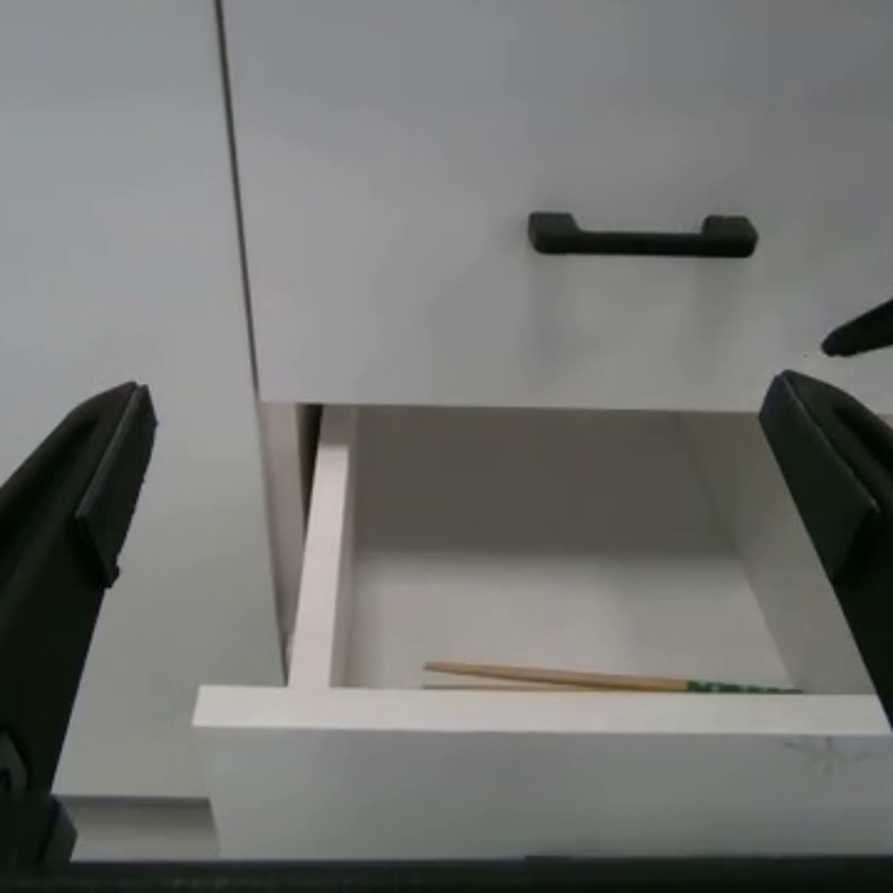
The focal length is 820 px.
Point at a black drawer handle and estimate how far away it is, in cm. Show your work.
Position in the image: (723, 239)
Edges: (529, 232), (754, 237)
Span in the image = √((754 - 529)² + (237 - 232)²) = 225 px
Actual span ≈ 10.1 cm
Distance = focal length × actual span / span in the image = 820 × 10.1 / 225 = 36.8 cm
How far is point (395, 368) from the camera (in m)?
0.419
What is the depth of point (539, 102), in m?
0.341
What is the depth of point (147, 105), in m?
0.339
